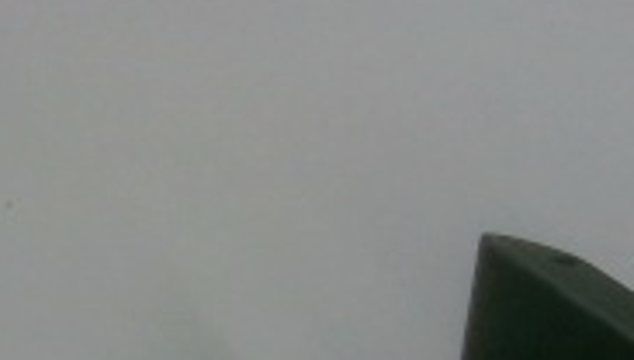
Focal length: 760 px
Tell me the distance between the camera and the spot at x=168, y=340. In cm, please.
19.2

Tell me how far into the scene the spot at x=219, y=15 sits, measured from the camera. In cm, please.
27.9

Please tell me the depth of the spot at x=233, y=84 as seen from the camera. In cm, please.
25.6

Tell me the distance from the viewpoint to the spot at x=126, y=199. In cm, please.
21.9

